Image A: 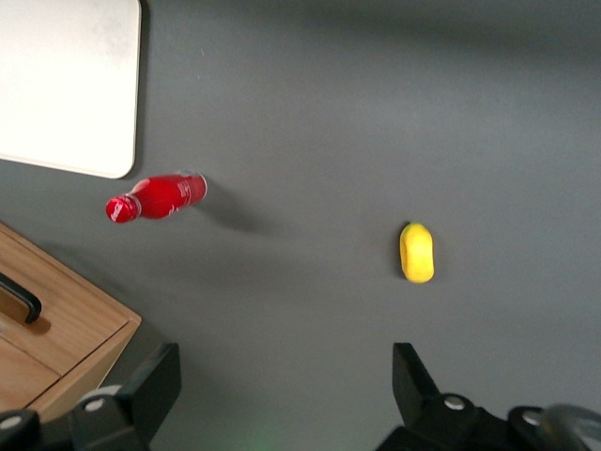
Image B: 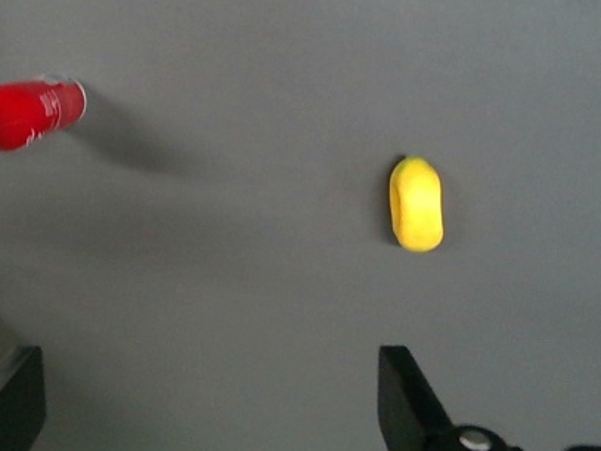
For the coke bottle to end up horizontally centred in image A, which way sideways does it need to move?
right
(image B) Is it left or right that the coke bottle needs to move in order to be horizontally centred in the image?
right
